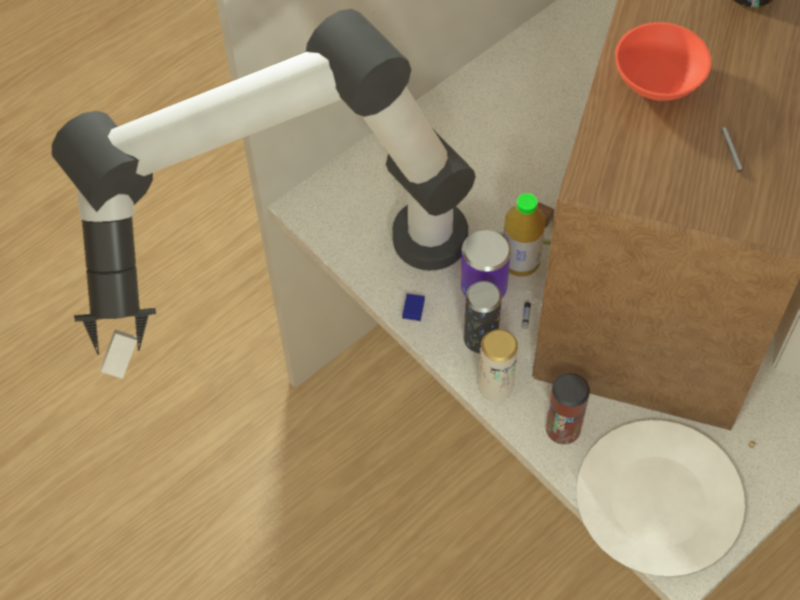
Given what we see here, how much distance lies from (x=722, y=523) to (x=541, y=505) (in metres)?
0.746

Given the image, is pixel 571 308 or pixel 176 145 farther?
pixel 571 308

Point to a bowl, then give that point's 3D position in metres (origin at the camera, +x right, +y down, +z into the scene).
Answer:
[662, 60], at (0.341, -0.311, 1.764)

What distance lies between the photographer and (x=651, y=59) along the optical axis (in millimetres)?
1765

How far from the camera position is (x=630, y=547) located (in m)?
1.911

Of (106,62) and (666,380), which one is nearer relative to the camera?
(666,380)

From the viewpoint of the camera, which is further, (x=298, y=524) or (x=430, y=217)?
(x=298, y=524)

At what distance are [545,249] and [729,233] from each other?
0.573 meters

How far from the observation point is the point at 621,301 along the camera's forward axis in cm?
180.4

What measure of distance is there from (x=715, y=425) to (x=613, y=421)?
150 mm

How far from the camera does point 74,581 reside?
2.580m

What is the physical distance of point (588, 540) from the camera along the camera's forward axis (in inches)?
102.51

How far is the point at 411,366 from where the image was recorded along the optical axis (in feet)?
9.196

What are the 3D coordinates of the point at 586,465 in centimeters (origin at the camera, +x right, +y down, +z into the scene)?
(27.0, 24.0, 196.4)

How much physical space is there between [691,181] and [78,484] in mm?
1507

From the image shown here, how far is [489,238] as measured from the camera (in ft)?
6.762

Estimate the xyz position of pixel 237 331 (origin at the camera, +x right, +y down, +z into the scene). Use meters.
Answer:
(-0.342, 0.066, 2.853)

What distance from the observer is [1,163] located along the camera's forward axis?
3.088 m
